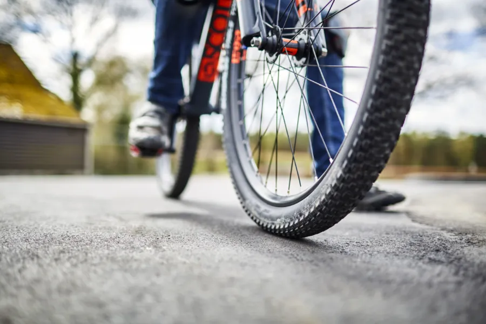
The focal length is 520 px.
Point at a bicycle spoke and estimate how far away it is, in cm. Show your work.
Location: (285, 127)
Opposite edges: (279, 58), (299, 182)
Size in pixels = sqrt((299 - 279)^2 + (182 - 58)^2) = 126 px
Physical size ≈ 24.9 cm
Depth = focal length * physical size / size in pixels = 520 * 24.9 / 126 = 102.8 cm
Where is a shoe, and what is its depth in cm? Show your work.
Location: (149, 132)
Opposite edges: (141, 156), (157, 105)
Size in pixels = sqrt((157 - 141)^2 + (156 - 105)^2) = 53 px
Physical size ≈ 13.5 cm
Depth = focal length * physical size / size in pixels = 520 * 13.5 / 53 = 132.5 cm
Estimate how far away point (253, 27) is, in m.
0.985
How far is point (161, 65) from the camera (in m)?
1.323
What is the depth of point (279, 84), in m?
1.037
